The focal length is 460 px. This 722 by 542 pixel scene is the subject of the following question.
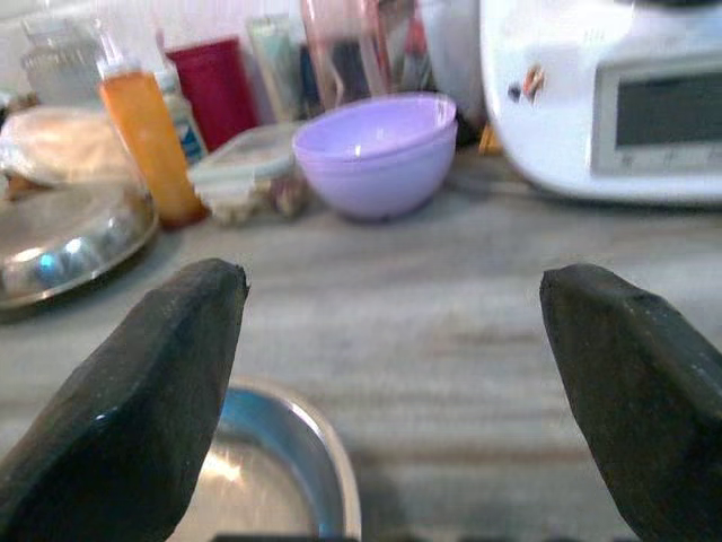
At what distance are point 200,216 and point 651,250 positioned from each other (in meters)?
0.364

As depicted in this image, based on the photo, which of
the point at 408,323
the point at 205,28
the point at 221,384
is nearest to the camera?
the point at 221,384

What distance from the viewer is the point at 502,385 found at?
0.642 ft

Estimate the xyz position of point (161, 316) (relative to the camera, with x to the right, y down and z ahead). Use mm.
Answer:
(-30, 8, 69)

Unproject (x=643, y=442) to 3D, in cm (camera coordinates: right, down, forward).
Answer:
(4.1, 2.6, 6.6)

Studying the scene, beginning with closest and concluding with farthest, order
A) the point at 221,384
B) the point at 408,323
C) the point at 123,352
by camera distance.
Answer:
the point at 123,352
the point at 221,384
the point at 408,323

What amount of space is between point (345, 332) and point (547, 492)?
0.125 meters

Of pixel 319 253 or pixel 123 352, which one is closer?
pixel 123 352

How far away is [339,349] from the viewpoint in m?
0.236

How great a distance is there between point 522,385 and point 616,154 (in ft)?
0.558

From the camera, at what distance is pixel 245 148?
1.311 feet

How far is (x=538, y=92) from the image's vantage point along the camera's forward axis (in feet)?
0.983

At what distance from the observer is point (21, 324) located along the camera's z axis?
321 mm

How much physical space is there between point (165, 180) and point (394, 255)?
23.7cm

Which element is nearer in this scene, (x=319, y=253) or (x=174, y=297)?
(x=174, y=297)

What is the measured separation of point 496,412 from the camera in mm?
185

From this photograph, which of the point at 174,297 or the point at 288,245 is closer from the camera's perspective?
the point at 174,297

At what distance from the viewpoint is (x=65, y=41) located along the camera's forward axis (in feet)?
2.028

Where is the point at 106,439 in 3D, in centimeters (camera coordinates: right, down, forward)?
(-3.1, 2.1, 5.5)

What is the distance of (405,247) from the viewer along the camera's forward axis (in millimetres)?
311

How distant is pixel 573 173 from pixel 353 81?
22.5cm

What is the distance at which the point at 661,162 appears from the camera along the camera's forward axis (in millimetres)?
267

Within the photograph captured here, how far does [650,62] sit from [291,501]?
0.308m
